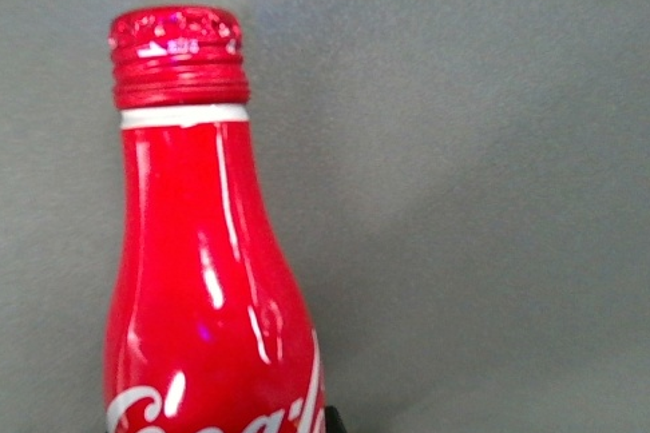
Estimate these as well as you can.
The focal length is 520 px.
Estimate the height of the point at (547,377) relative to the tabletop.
Approximately 0.0 in
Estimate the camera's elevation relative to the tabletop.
Approximately 5.8 in
